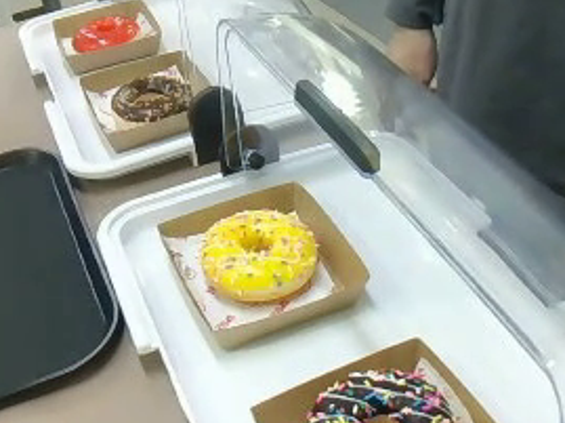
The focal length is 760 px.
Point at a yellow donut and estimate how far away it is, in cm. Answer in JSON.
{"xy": [261, 257], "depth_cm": 58.1}
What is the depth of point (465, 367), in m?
0.527
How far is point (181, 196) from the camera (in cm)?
67.1
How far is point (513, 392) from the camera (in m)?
0.503
